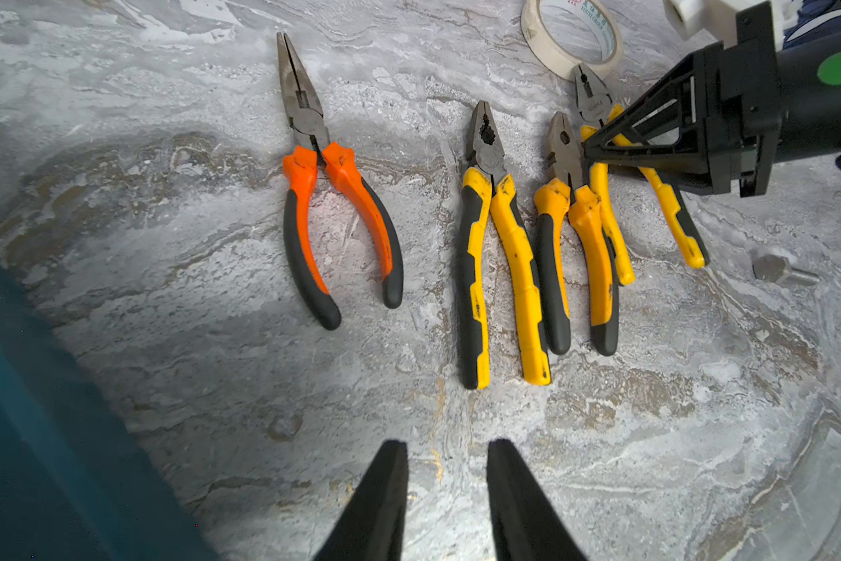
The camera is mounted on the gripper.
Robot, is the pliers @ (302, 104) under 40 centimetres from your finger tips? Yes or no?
yes
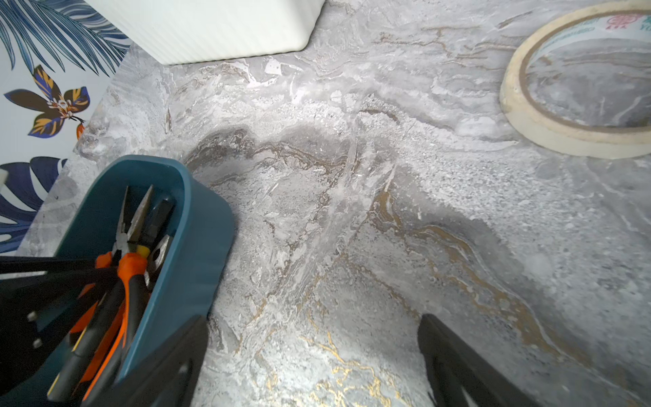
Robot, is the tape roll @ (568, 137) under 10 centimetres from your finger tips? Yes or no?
no
